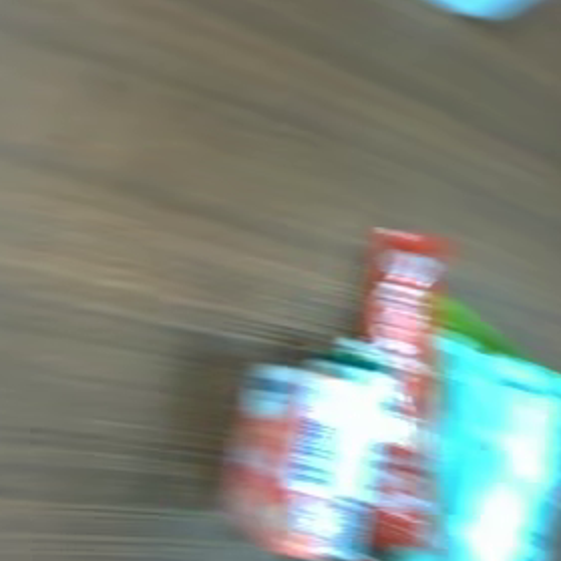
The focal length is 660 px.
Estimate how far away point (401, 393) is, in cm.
31.3
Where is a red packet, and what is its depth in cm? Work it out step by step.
Location: (405, 260)
Endpoints: (391, 546), (406, 235)
Apparent size = sqrt((406 - 391)**2 + (546 - 235)**2) = 311 px
True size ~ 15.6 cm
Depth = focal length * true size / apparent size = 660 * 15.6 / 311 = 33.1 cm
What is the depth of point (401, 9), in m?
0.372
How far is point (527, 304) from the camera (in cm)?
39.4
